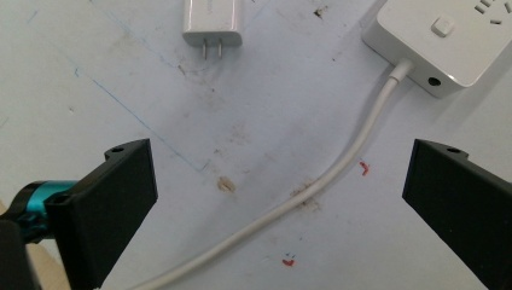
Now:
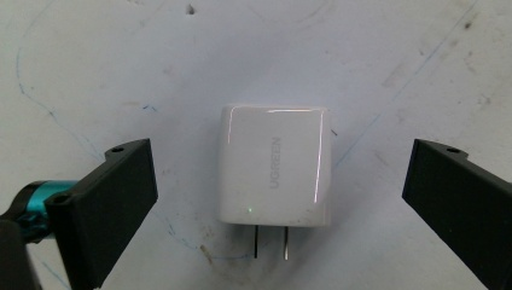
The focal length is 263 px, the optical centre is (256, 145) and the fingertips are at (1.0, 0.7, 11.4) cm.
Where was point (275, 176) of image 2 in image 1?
[210, 8]
